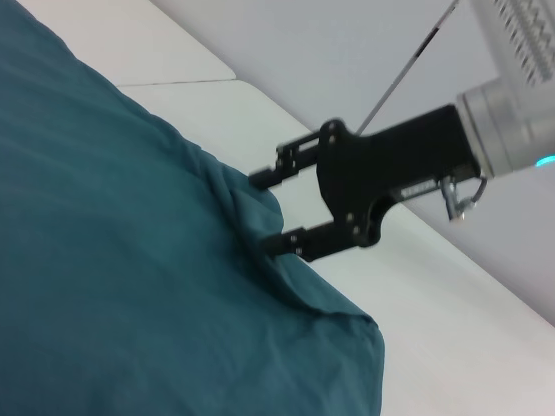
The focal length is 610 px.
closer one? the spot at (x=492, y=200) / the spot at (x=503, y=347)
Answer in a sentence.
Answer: It's the spot at (x=503, y=347).
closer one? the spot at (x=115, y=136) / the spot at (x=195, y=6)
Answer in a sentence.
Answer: It's the spot at (x=115, y=136).
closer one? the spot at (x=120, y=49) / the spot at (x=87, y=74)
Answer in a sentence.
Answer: It's the spot at (x=87, y=74).
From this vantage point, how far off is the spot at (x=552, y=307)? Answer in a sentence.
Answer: It's 78.1 cm away.
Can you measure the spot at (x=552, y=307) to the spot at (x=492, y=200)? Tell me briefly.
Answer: About 15.3 cm, straight-line.
